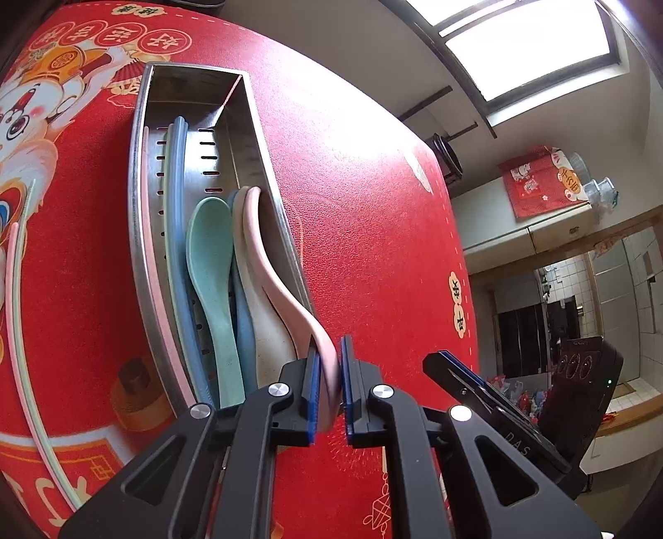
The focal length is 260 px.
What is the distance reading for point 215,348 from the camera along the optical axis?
12.8 centimetres

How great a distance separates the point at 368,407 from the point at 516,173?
1.897 meters

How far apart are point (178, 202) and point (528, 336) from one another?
365.4cm

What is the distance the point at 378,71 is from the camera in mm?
902

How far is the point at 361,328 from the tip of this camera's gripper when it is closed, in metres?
0.107

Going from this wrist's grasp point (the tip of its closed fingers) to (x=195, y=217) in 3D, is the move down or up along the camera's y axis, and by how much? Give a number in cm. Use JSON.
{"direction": "up", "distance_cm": 7.0}

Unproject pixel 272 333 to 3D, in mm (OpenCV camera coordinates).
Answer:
(-32, 33, 141)

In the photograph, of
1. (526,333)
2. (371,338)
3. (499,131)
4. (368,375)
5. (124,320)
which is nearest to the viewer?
(368,375)

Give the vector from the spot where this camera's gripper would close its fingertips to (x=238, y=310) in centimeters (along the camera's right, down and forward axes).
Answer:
(-5.5, -1.4, 1.7)

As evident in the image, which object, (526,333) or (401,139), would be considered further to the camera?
(526,333)

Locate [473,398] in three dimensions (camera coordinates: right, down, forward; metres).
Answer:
(0.093, 0.079, 0.132)

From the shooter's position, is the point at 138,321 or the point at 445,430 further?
the point at 138,321

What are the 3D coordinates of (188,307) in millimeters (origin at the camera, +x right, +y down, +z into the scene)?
(-82, 19, 133)

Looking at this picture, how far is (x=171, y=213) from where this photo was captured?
13.8 centimetres

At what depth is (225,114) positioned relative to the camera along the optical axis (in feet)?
0.621

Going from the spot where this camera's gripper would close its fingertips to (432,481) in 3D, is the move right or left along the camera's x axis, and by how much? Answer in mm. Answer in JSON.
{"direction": "right", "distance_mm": 24}

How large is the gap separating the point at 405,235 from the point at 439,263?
9.5cm

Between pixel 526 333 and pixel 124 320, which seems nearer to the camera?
pixel 124 320

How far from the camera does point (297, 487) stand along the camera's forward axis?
0.145 meters

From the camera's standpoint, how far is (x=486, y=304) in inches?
112.56

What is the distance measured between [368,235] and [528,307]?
3.455m

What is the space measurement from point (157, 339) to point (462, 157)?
6.109 feet

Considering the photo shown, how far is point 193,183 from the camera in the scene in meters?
0.161

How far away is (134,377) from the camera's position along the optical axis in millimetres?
106

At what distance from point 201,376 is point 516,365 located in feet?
12.027

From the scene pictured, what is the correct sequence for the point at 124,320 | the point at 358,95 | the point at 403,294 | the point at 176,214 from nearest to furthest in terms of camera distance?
the point at 124,320, the point at 176,214, the point at 403,294, the point at 358,95

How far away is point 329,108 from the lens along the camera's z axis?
1.005 feet
